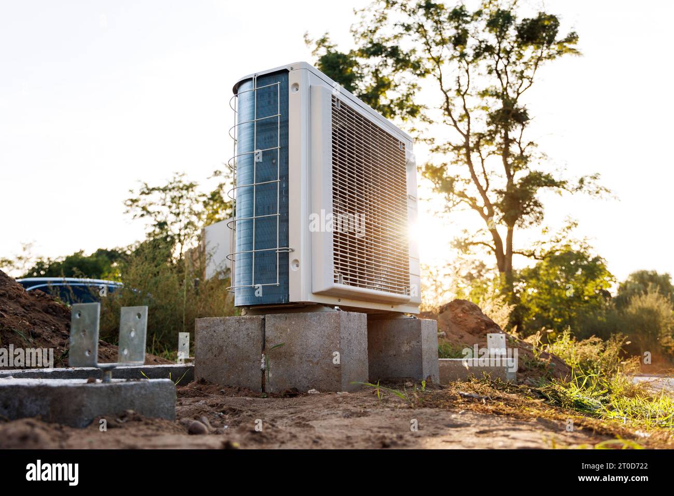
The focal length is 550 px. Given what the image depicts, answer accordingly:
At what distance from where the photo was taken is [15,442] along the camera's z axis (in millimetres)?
1696

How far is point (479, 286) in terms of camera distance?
58.9 ft

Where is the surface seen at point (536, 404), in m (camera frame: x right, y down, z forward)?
(1.37, 1.07, 3.81)

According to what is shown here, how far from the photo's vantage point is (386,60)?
60.1ft

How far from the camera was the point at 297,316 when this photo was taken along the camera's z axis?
4273mm

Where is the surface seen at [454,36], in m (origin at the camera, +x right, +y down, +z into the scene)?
(4.01, -7.20, 18.88)

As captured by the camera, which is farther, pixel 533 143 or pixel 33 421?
pixel 533 143

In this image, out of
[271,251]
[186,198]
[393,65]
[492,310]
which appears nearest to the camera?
[271,251]

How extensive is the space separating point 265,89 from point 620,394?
5.32 metres

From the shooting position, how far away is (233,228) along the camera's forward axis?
15.6ft

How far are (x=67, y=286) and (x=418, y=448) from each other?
24.4ft

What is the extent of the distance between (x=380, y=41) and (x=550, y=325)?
11086 mm

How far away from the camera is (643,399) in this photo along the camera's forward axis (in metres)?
5.88

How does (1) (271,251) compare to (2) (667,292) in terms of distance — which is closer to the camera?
(1) (271,251)

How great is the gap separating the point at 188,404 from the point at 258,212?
1.61 metres

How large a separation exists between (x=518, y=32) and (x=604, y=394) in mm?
15651

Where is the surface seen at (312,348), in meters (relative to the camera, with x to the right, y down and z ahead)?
(-0.18, 0.76, 4.19)

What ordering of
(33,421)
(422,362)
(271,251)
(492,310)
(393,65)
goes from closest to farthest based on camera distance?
(33,421)
(271,251)
(422,362)
(492,310)
(393,65)

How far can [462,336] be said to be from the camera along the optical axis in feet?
29.1

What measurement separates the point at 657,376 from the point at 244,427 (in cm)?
1077

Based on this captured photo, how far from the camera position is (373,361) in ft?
18.0

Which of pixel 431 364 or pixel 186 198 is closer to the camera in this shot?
pixel 431 364

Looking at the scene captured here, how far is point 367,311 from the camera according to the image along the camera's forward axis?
5.34 metres
